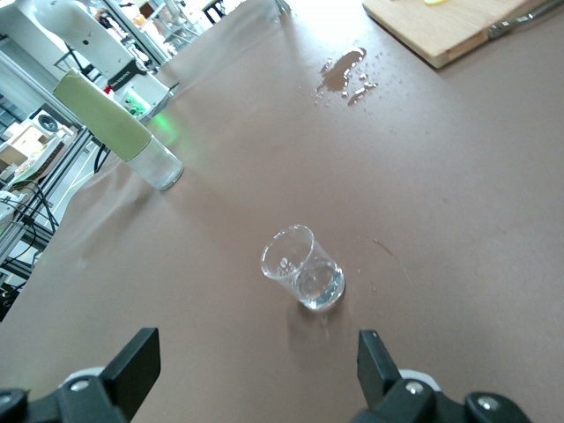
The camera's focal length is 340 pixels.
Set the gripper width for the cup seen at (298, 277): how wide is it? (Unit: meters) 0.041 metres
What's the real length of the cup seen at (298, 277), longest dimension? (Unit: meters) 0.072 metres
Camera-to-cup seen at (298, 277) range? (Unit: meters) 0.252 metres
